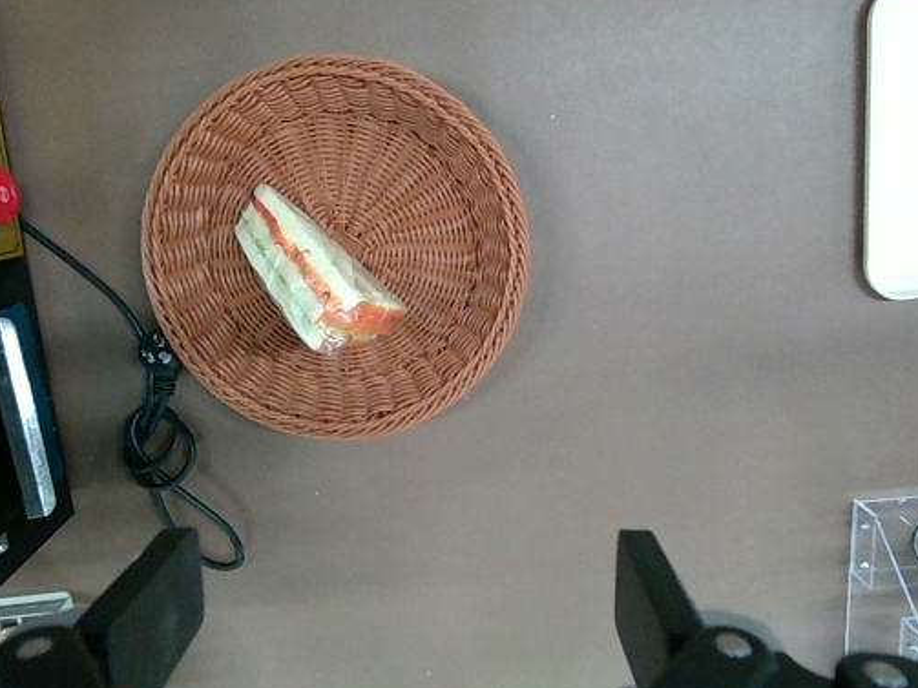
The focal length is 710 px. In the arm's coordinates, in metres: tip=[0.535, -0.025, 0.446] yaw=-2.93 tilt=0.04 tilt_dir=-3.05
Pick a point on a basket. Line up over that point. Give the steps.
Basket: at (444, 157)
Spot straight below the gripper: (429, 289)
Error right in the image ≈ 0.014 m
Error up in the image ≈ 0.107 m
Image right, in the arm's axes = (cos(yaw), sin(yaw)) = (cos(-2.93), sin(-2.93)) = (-0.978, -0.210)
Image up, in the arm's axes = (-sin(yaw), cos(yaw)) = (0.210, -0.978)
Move = error right × image right + error up × image up = 0.014 × (-0.978, -0.210) + 0.107 × (0.210, -0.978) = (0.009, -0.108) m
New position = tip + move = (0.535, -0.025) + (0.009, -0.108) = (0.544, -0.133) m
Distance to move = √(0.009² + (-0.108)²) = 0.108 m
Lined up before the move (within 0.02 m)? 0.108 ≥ 0.02, so no
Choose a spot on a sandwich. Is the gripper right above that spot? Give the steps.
Sandwich: at (323, 271)
Spot straight below the gripper: (429, 289)
Error right in the image ≈ -0.072 m
Error up in the image ≈ 0.027 m
Image right, in the arm's axes = (cos(yaw), sin(yaw)) = (cos(-2.93), sin(-2.93)) = (-0.978, -0.210)
Image up, in the arm's axes = (-sin(yaw), cos(yaw)) = (0.210, -0.978)
Move = error right × image right + error up × image up = -0.072 × (-0.978, -0.210) + 0.027 × (0.210, -0.978) = (0.076, -0.011) m
New position = tip + move = (0.535, -0.025) + (0.076, -0.011) = (0.611, -0.036) m
Distance to move = √(0.076² + (-0.011)²) = 0.077 m
Lined up (within 0.02 m)? 0.077 ≥ 0.02, so no
